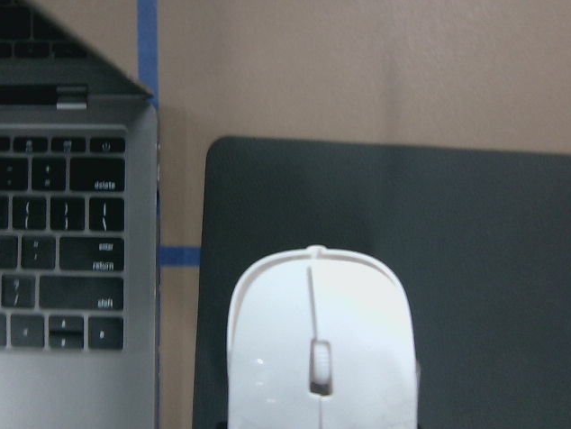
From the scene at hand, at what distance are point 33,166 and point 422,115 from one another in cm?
18.4

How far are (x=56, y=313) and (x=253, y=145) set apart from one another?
12.3 cm

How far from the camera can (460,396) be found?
198mm

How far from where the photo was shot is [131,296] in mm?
197

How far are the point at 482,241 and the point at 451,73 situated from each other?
0.079 meters

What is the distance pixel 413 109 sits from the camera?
0.195 m

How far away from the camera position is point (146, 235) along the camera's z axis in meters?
0.197

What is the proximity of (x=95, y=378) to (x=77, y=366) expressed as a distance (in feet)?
0.034

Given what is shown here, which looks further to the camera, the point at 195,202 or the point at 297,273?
the point at 195,202

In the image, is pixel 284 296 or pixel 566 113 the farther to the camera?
pixel 566 113

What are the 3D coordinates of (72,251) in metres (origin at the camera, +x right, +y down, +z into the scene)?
(-0.101, 0.017, 0.197)

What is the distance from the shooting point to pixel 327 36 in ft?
0.644

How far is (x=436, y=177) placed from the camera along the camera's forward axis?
195 mm

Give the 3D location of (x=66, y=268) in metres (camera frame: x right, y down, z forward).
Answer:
(-0.104, 0.025, 0.198)

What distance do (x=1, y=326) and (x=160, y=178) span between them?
0.104 meters

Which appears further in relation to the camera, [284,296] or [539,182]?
[539,182]

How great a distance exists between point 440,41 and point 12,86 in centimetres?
19.8

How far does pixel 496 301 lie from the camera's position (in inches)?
7.72

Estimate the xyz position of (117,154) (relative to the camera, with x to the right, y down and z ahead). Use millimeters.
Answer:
(-79, -28, 196)

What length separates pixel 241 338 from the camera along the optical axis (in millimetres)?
145

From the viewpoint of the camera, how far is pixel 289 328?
0.466ft
